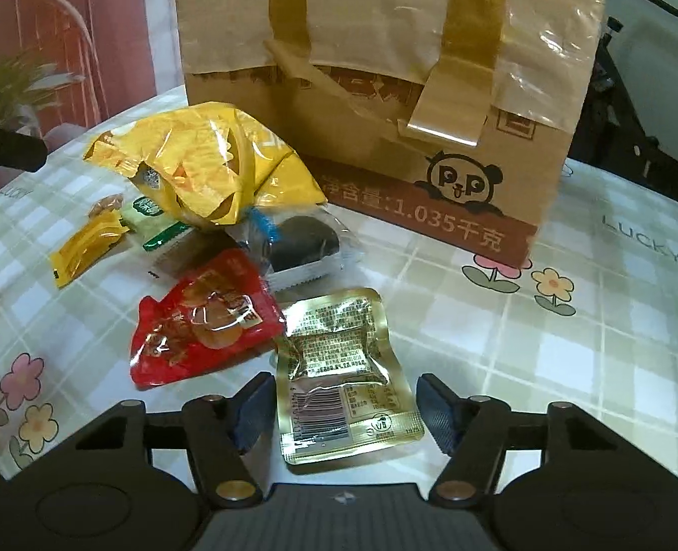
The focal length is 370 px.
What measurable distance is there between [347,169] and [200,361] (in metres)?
0.149

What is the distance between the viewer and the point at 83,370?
0.535ft

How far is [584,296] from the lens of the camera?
20.0cm

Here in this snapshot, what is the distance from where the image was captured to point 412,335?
0.183m

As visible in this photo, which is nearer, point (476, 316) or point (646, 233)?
point (476, 316)

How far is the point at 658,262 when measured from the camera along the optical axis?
22.6cm

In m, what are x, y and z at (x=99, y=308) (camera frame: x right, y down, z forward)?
(-0.147, 0.019, 0.196)

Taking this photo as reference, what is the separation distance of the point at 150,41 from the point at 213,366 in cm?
62.6

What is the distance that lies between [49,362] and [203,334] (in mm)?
107

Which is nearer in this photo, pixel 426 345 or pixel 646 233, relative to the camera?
pixel 426 345

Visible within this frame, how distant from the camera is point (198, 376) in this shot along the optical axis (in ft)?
0.539

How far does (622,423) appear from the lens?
13.6cm

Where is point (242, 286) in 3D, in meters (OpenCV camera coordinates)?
(-0.047, 0.005, 0.181)

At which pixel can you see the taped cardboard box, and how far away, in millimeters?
(388, 124), 201 millimeters

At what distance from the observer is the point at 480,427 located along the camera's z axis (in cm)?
7.6

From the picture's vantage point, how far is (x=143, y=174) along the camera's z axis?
0.178m

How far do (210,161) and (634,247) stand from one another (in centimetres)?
31.6

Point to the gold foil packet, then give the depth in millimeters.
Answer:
(343,370), 137 millimeters

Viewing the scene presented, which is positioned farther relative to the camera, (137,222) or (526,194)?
(137,222)
